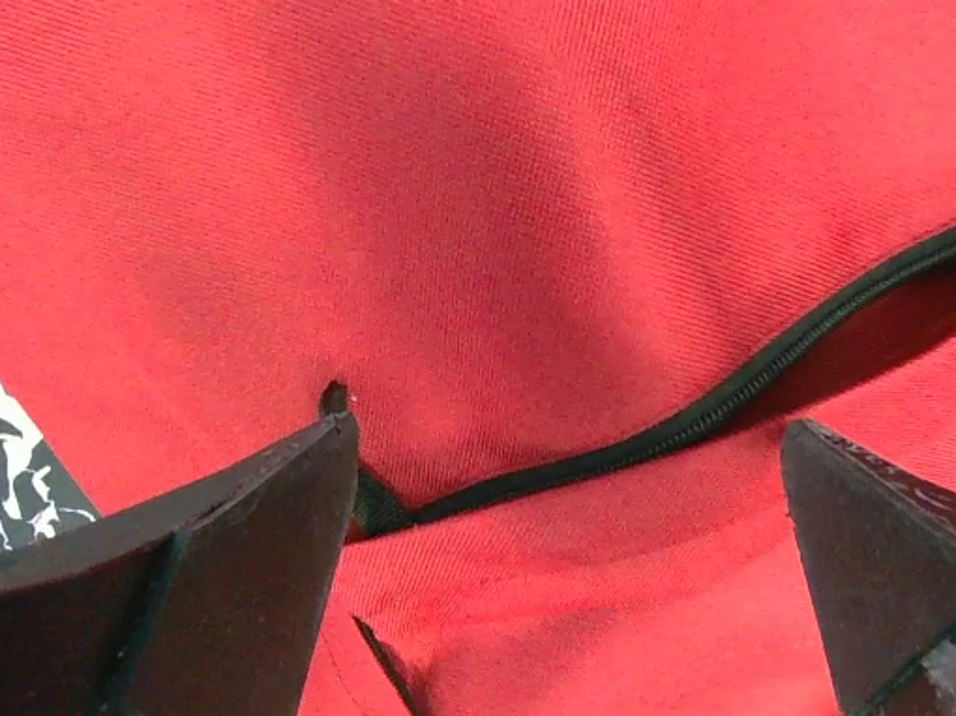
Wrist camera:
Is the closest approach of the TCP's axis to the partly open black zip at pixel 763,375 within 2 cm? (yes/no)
no
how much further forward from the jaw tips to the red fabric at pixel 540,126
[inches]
1.9 in
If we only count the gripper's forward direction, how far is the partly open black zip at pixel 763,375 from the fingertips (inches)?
0.7 in
